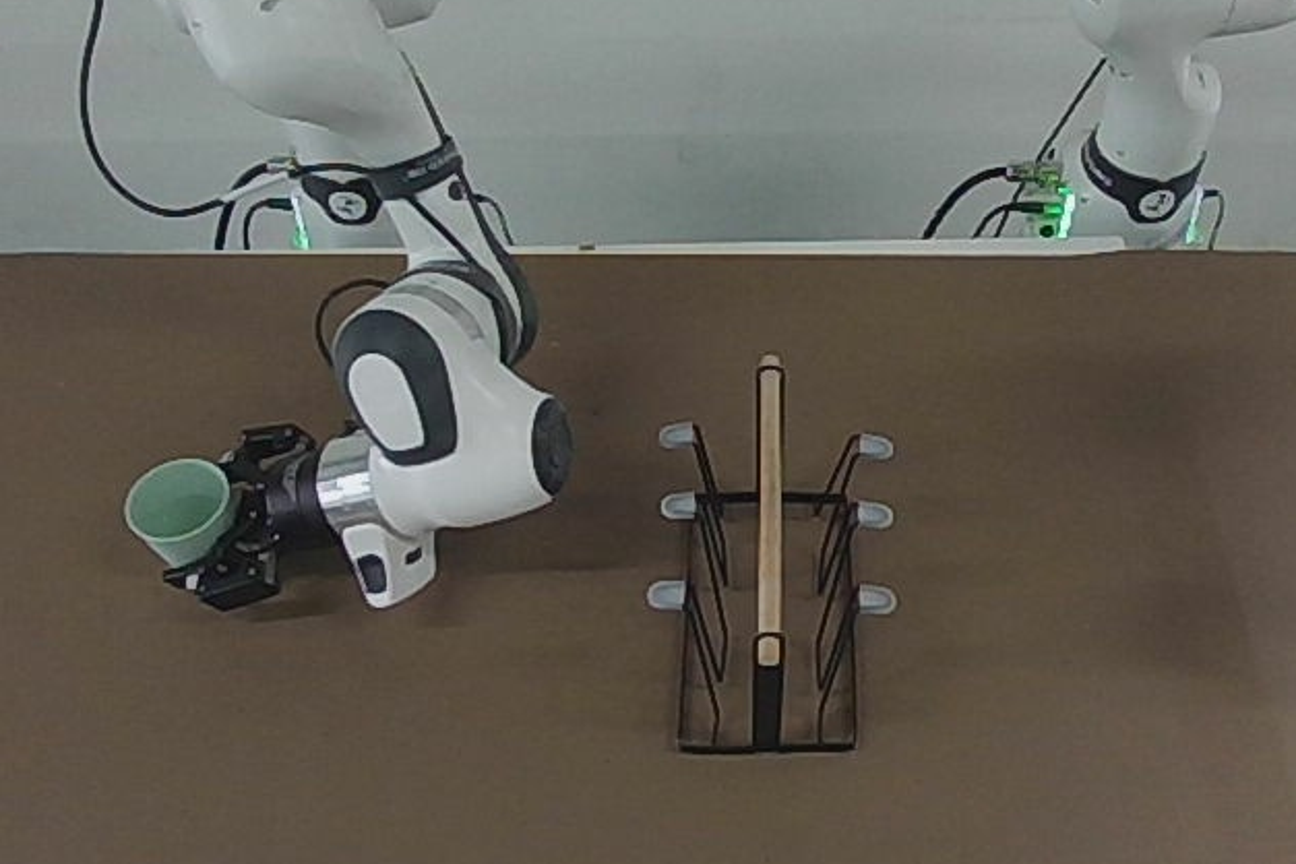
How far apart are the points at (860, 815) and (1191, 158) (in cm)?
76.3
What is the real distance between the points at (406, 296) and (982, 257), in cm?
61.2
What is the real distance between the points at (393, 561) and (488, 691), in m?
0.12
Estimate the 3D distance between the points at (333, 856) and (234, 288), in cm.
58.7
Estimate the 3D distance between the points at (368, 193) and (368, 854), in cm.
68.6
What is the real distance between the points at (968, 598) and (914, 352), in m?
0.27
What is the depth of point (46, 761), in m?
0.93
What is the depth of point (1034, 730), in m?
0.96
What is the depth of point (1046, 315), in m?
1.21
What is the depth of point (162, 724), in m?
0.94
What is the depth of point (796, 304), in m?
1.21
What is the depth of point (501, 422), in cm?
86.1
